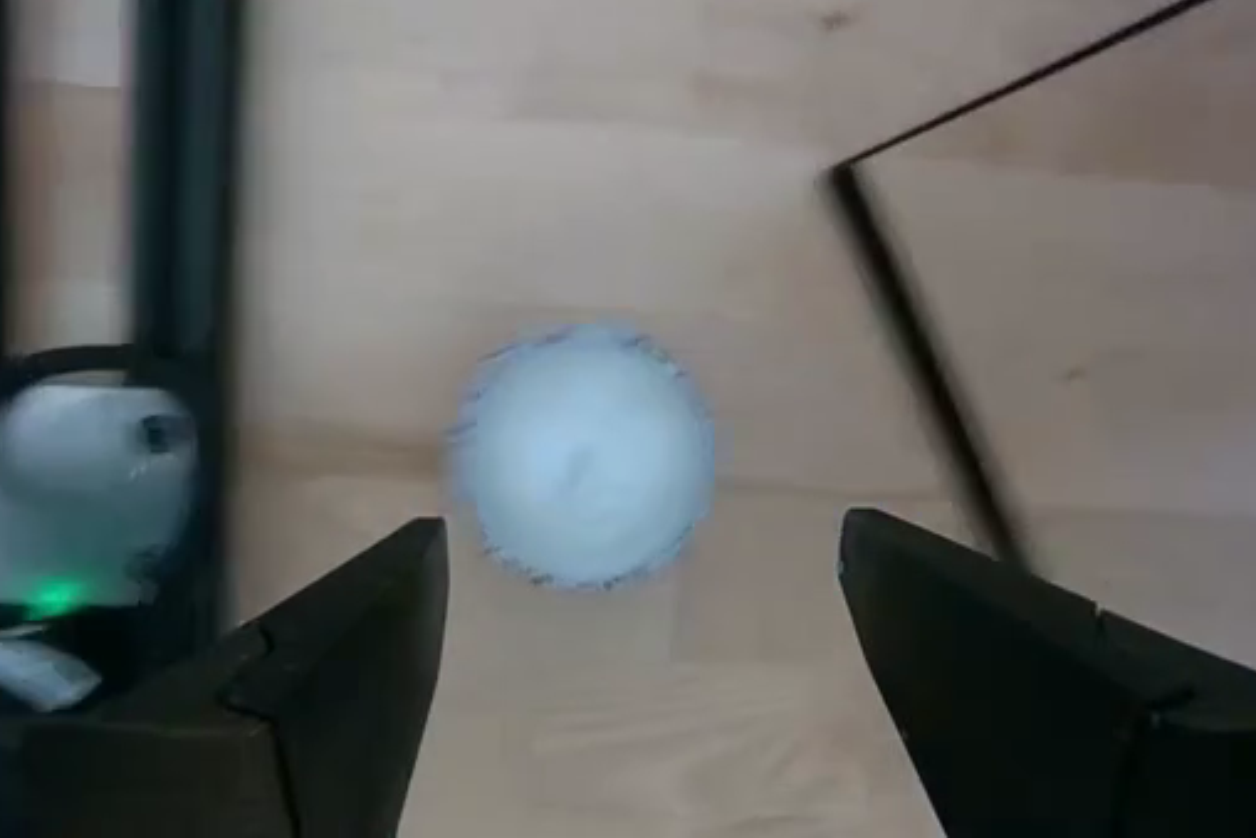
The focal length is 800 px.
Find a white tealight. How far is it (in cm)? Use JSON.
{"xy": [584, 453], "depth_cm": 17.7}
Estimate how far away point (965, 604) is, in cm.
7.8
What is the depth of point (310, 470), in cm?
20.4
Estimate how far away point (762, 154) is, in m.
0.205
